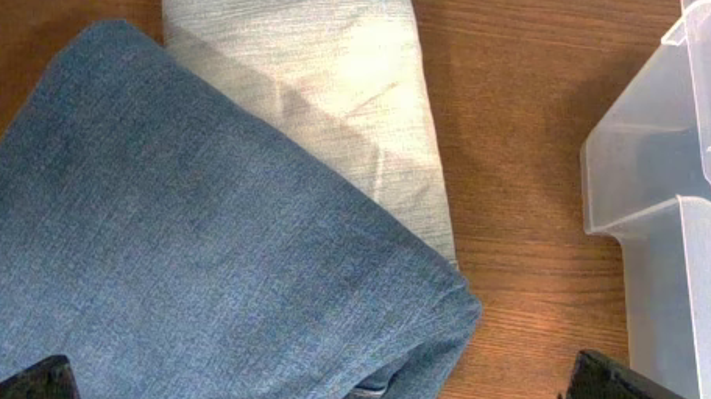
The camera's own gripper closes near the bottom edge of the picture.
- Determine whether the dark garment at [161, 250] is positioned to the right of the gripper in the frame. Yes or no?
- no
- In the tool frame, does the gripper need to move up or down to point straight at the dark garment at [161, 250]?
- down
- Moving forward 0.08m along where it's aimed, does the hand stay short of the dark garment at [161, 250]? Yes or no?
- yes
